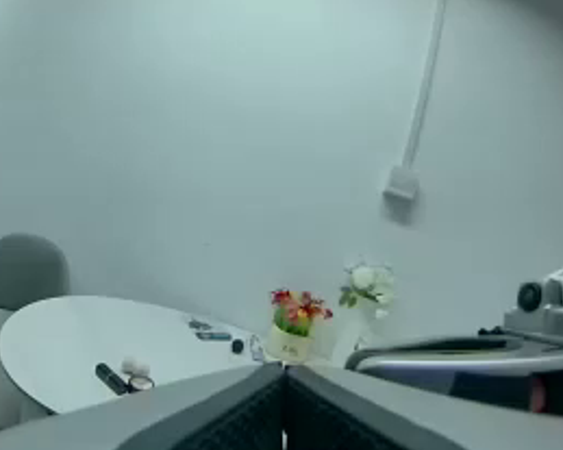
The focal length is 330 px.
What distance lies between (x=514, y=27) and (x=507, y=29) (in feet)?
0.116

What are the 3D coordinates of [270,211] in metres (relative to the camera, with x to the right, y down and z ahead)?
(-0.034, -0.040, 1.016)

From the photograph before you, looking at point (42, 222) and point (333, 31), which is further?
point (42, 222)

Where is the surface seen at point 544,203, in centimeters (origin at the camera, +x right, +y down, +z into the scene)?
(89.5, -6.2, 94.3)

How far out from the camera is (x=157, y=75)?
41.33 inches

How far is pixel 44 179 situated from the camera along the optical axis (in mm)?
1091

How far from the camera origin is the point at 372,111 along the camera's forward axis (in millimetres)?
990

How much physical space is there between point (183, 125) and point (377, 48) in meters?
0.702

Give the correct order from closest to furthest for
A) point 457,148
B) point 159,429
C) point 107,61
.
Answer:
point 159,429 < point 457,148 < point 107,61

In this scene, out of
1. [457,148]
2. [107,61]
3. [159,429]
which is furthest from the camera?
[107,61]

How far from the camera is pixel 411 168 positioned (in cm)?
98.1

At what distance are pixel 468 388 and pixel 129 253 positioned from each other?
110.7 cm

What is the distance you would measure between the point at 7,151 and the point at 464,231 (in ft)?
5.787

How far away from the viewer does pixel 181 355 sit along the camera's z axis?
0.746m

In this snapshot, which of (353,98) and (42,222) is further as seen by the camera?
(42,222)

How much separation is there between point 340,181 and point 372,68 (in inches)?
15.70

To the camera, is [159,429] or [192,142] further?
[192,142]

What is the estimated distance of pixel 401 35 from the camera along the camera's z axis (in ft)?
3.220

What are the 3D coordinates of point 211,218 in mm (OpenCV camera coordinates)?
(-222, -20, 1031)

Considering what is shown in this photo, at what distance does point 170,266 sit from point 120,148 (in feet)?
1.470

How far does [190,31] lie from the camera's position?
3.417ft

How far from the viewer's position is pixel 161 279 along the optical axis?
41.16 inches

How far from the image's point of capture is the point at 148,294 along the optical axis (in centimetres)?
104.9
